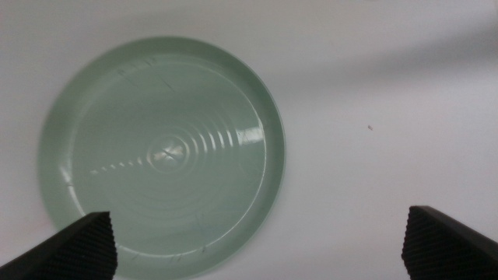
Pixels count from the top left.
Measured from the fingertips, the mint green bowl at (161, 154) is 165 millimetres away.
